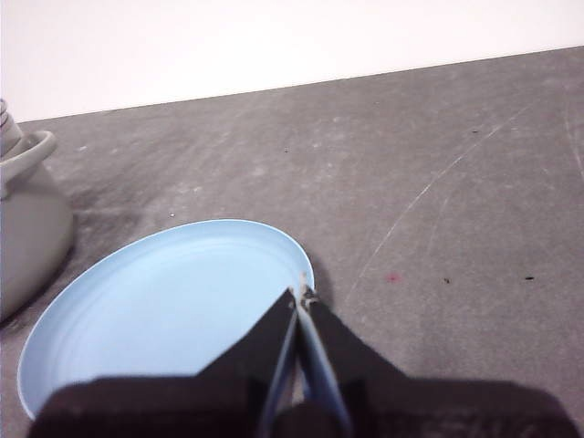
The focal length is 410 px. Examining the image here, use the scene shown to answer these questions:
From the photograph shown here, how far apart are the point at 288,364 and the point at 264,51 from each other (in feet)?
2.388

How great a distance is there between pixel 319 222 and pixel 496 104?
0.307 m

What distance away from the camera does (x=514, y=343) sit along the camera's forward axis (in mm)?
240

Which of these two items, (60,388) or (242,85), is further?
(242,85)

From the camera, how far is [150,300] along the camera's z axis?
321mm

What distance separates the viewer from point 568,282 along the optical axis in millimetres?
269

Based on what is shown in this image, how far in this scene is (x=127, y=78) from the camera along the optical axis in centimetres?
82.0

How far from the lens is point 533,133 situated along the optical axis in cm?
44.1

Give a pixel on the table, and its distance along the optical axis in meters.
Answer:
(439,183), 0.394 meters

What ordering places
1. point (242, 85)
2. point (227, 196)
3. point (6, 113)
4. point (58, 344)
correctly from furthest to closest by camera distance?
point (242, 85) > point (227, 196) > point (6, 113) > point (58, 344)

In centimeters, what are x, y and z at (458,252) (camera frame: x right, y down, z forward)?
(12.0, 2.6, 31.2)

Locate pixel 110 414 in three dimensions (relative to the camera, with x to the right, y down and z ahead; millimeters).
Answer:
(-23, 25, 51)

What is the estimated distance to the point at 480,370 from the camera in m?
0.230

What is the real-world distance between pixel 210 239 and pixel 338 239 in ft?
0.371

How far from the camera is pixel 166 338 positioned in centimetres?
28.6

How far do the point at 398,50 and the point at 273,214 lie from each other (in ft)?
1.496

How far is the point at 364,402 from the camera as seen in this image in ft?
0.194

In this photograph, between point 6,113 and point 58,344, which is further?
point 6,113

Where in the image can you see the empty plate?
(164, 300)
